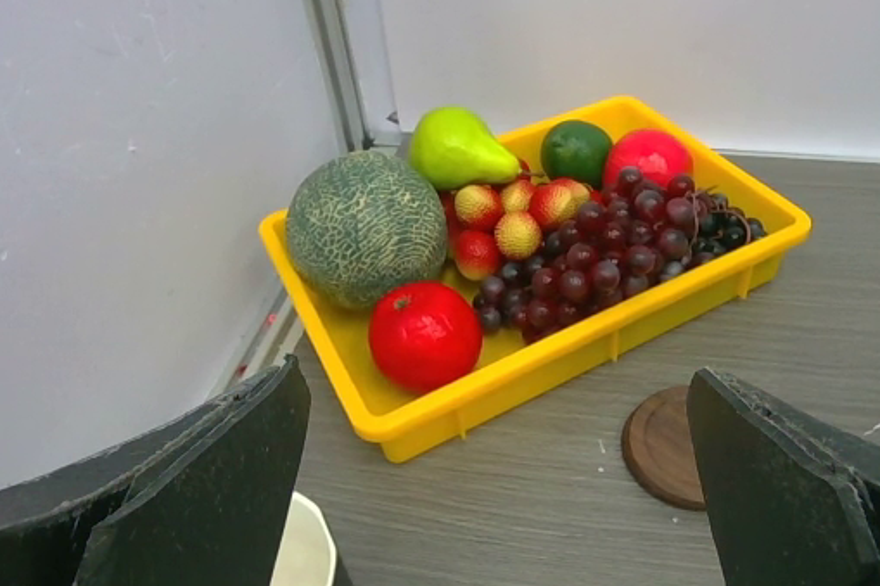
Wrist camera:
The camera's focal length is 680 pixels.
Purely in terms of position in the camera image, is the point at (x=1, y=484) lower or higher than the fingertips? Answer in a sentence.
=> The point at (x=1, y=484) is lower in the camera image.
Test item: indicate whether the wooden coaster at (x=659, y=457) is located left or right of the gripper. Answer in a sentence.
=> To grasp the wooden coaster at (x=659, y=457), the jaws have to slide right.
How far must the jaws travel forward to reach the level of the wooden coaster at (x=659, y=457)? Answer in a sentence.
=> The along-axis distance from the fingertips to the wooden coaster at (x=659, y=457) works out to 4.6 inches.
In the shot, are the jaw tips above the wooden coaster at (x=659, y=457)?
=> Yes.
